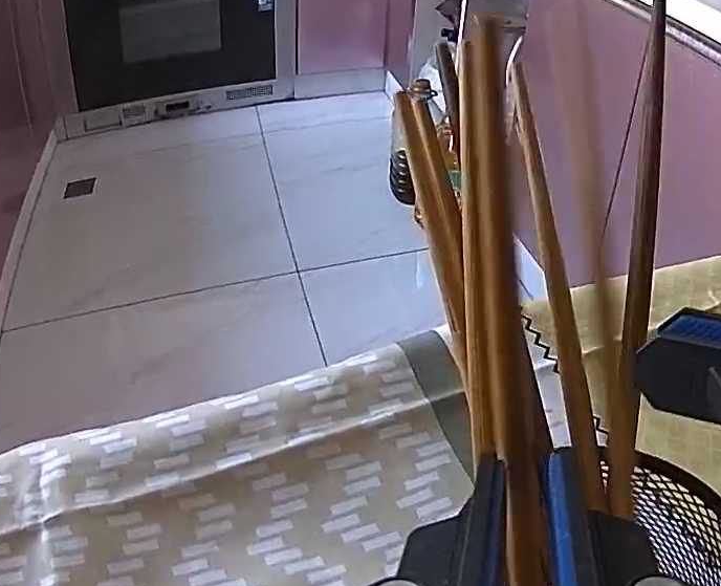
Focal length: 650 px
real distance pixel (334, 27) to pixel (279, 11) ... 0.22 meters.
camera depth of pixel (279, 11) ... 2.10 meters.
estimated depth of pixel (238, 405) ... 0.29 meters.
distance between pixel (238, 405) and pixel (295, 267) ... 1.30 meters.
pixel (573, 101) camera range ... 1.11 meters.
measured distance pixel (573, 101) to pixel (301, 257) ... 0.79 meters.
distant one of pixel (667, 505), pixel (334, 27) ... Pixel (334, 27).
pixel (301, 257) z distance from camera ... 1.62 meters.
